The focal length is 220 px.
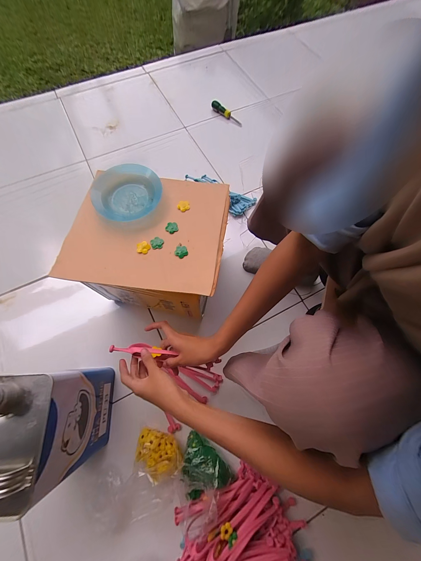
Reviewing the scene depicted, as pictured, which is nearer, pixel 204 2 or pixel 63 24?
pixel 204 2

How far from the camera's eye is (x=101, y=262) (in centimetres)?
37.6

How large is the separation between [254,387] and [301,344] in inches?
3.24

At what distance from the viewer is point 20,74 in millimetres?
1246

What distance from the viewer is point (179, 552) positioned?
1.416 ft

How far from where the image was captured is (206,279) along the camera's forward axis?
1.207 ft

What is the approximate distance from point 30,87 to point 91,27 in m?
0.672

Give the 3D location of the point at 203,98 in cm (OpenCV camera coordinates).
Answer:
(-3.7, -90.5, 107.5)

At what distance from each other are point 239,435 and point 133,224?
14.31 inches

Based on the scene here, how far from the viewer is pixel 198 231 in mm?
404

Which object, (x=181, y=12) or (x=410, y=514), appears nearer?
(x=410, y=514)

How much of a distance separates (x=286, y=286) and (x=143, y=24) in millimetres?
2587

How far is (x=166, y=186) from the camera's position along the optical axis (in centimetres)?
41.8

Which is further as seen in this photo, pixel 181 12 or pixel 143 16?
pixel 143 16

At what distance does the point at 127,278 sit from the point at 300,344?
28.4 centimetres

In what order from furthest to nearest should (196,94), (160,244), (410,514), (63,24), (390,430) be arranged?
(63,24)
(196,94)
(160,244)
(390,430)
(410,514)

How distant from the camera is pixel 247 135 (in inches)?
35.70

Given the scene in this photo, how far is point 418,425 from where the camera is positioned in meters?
0.208

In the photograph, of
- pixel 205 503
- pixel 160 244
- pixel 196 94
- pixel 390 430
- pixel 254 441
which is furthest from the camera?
pixel 196 94

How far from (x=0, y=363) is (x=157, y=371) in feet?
1.639

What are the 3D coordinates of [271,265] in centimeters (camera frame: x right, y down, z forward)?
(9.1, -2.2, 32.3)

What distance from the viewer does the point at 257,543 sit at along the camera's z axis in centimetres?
39.3

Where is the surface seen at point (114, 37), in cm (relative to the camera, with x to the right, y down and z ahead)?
(-62.5, -158.8, 141.3)
